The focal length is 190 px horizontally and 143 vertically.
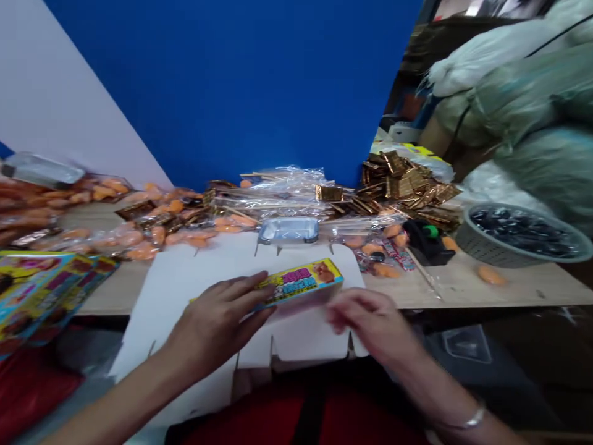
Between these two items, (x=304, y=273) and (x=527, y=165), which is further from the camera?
(x=527, y=165)

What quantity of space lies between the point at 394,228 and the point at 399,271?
5.56 inches

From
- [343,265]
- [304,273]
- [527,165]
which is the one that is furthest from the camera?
[527,165]

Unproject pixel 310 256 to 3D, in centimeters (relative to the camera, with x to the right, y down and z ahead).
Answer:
(3.3, 10.4, 45.4)

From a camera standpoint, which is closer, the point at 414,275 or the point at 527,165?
the point at 414,275

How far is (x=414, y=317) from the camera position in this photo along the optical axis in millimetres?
947

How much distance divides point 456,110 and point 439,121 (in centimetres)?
20.3

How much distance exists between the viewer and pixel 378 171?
0.592 metres

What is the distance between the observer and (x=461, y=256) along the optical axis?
0.486 meters

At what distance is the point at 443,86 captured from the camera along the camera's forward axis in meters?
0.968

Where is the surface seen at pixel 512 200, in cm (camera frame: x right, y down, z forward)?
(86.5, -11.4, 73.1)

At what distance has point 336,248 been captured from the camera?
0.470 m

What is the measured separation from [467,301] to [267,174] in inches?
25.48

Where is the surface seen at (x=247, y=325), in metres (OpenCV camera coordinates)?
(-0.052, 0.146, 0.212)

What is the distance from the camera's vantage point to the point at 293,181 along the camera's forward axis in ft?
1.847

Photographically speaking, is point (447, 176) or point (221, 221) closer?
point (221, 221)

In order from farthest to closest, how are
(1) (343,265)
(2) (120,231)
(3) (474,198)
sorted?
(3) (474,198)
(2) (120,231)
(1) (343,265)

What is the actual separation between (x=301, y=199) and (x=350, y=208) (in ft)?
0.486

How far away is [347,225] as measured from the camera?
0.456m

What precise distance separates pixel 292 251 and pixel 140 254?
34.7cm

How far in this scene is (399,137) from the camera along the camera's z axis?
1.506 meters

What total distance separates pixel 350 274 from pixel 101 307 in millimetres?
514

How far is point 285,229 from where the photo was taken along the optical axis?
1.600ft
